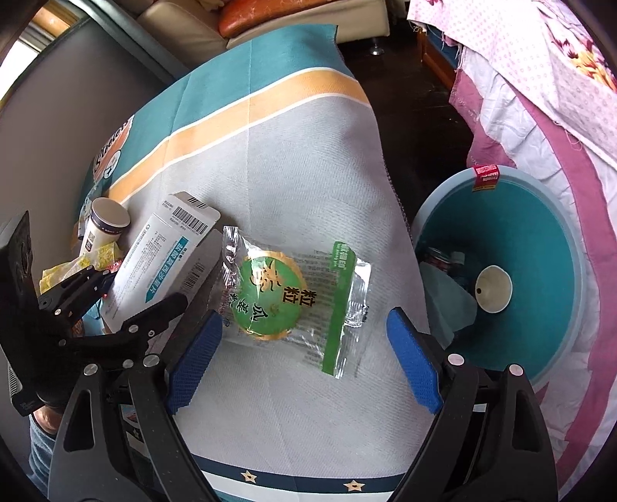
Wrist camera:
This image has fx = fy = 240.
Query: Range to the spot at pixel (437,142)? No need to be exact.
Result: 26 in.
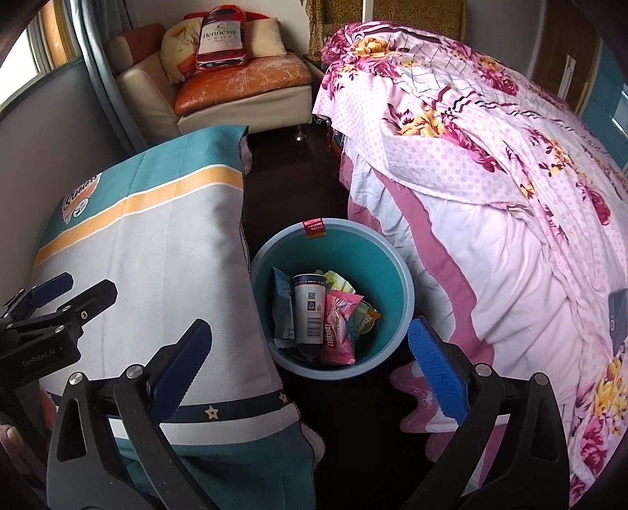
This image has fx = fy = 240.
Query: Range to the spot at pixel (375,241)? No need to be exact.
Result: 14 in.
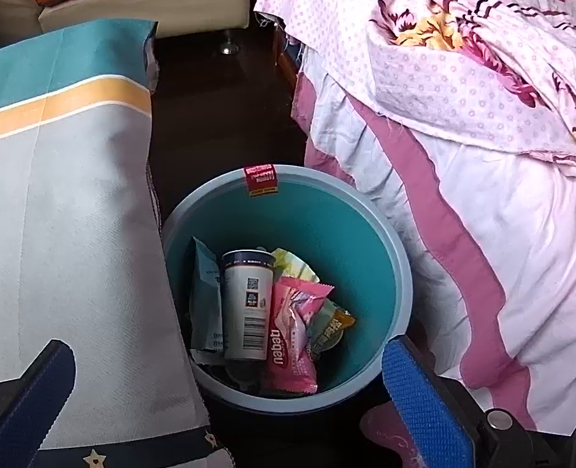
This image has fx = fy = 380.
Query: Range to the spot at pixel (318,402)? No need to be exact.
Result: 11 in.
